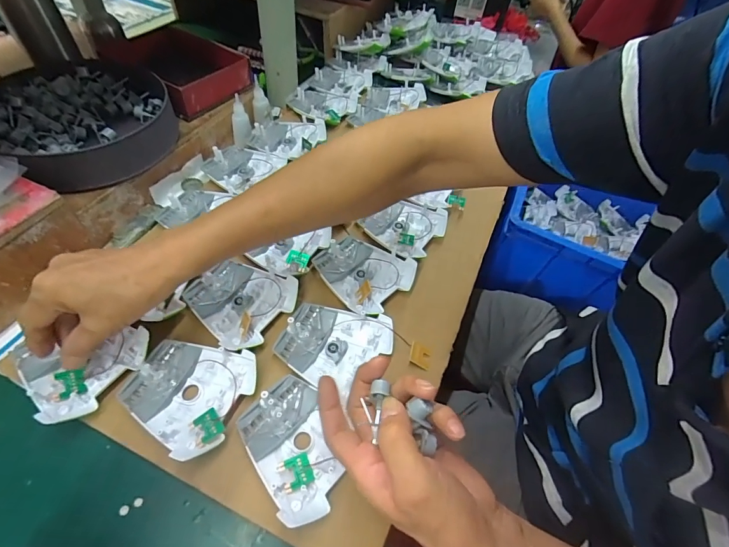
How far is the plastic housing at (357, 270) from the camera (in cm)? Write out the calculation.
Edges: (315, 256), (408, 291)
Actual span ≈ 12.1 cm
Apparent span = √((408 − 315)² + (291 − 256)²) = 99 px
Focal length ≈ 370 px
Distance from the camera = focal length × actual span / apparent span = 370 × 12.1 / 99 = 45.2 cm
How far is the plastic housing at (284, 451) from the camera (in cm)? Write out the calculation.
Edges: (264, 391), (319, 519)
Actual span ≈ 12.4 cm
Apparent span = √((319 − 264)² + (519 − 391)²) = 139 px
Distance from the camera = focal length × actual span / apparent span = 370 × 12.4 / 139 = 33.0 cm
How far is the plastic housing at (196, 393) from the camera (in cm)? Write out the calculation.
Edges: (255, 355), (169, 455)
Actual span ≈ 12.4 cm
Apparent span = √((255 − 169)² + (455 − 355)²) = 132 px
Distance from the camera = focal length × actual span / apparent span = 370 × 12.4 / 132 = 34.8 cm
